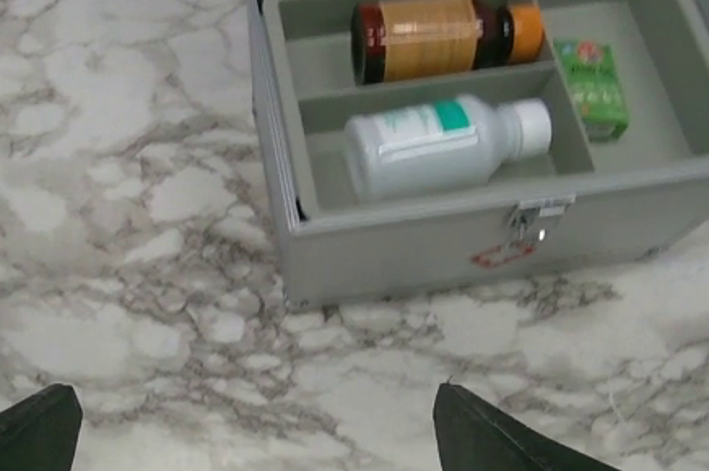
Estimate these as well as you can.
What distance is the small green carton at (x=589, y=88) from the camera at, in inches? 13.5 in
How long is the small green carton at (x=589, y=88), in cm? 5.9 cm
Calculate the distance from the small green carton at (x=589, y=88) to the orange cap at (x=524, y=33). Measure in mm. 46 mm
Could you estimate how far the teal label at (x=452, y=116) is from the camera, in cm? 31.0 cm
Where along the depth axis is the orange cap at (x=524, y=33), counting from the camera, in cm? 33.9 cm
